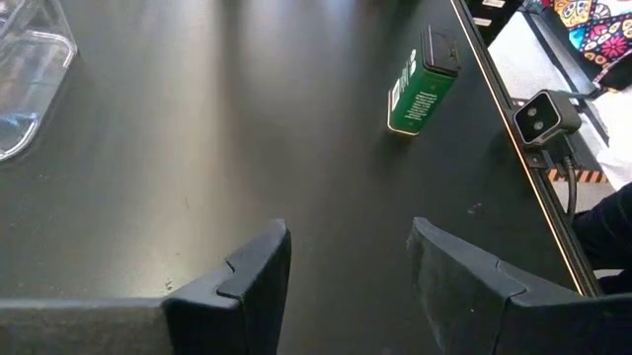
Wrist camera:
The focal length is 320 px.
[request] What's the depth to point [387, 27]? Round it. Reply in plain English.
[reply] Relative to the camera, point [387, 27] sits at a depth of 16in.
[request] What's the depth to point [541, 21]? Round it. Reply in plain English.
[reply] Relative to the camera, point [541, 21] sits at a depth of 82in.
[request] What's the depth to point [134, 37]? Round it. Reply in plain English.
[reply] Relative to the camera, point [134, 37] sits at a depth of 13in.
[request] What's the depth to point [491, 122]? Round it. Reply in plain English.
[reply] Relative to the camera, point [491, 122] sits at a depth of 14in.
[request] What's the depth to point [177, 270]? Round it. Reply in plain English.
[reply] Relative to the camera, point [177, 270] sits at a depth of 9in.
